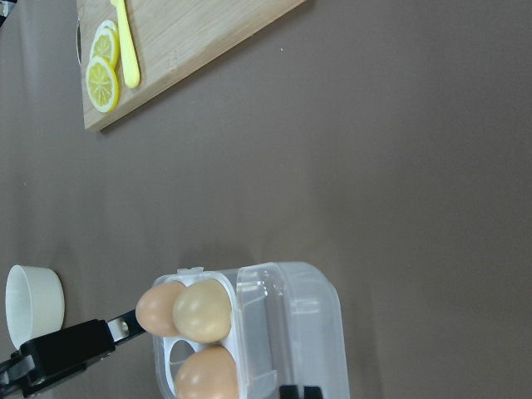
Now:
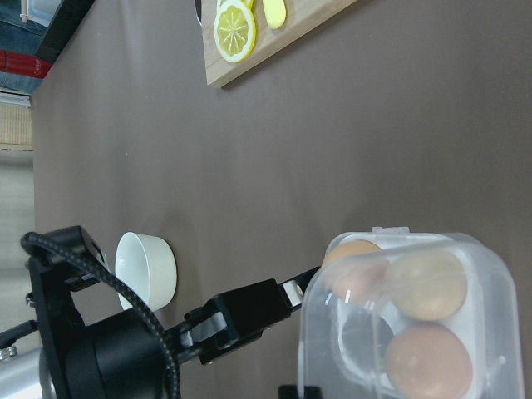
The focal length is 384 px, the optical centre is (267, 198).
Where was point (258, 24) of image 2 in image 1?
[120, 82]
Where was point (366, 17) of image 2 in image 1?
[199, 88]
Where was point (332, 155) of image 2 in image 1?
[177, 203]
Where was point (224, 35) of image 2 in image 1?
[94, 87]
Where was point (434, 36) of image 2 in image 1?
[240, 112]
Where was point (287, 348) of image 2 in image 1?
[145, 375]
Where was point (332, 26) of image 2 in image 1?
[177, 90]
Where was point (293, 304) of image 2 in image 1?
[116, 339]
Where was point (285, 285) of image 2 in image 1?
[110, 323]
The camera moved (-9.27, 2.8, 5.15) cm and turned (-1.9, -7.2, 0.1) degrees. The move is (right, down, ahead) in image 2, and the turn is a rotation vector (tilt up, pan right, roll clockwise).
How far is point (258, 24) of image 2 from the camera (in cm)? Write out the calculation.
Match in image 1: (120, 82)
Lens distortion: small
Corrected for the turn = (120, 82) rotated by (1.9, 7.2, -0.1) degrees = (172, 73)
Shift in x = 172 - 258 = -86 px
Pixels from centre = 172 - 267 = -95 px
Depth = (focal length * move right - pixels from centre * move ahead) / shift = (384 * (-9.27) - (-95) * 5.15) / (-86) = (-3559.68 - (-489.25)) / (-86) = -3070.43 / (-86) = 35.7 cm
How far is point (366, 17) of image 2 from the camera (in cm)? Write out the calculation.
Match in image 1: (199, 88)
Lens distortion: small
Corrected for the turn = (199, 88) rotated by (1.9, 7.2, -0.1) degrees = (247, 76)
Shift in x = 247 - 366 = -119 px
Pixels from centre = 247 - 267 = -20 px
Depth = (focal length * move right - pixels from centre * move ahead) / shift = (384 * (-9.27) - (-20) * 5.15) / (-119) = (-3559.68 - (-103)) / (-119) = -3456.68 / (-119) = 29.0 cm
